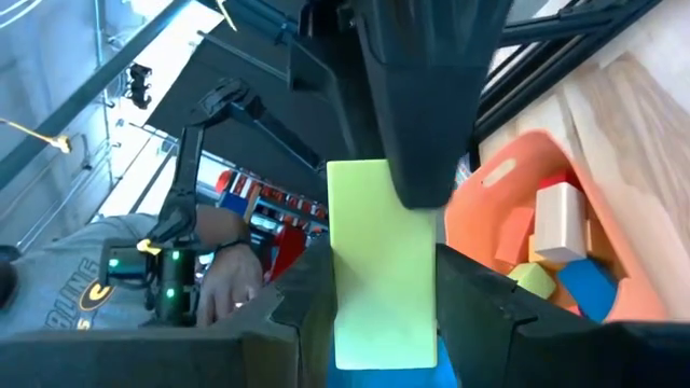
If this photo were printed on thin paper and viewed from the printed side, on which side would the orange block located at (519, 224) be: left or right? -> Right.
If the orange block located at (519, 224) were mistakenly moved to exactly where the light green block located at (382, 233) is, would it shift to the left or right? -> Left.
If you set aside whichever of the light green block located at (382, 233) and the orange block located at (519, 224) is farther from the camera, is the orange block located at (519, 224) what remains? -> No.
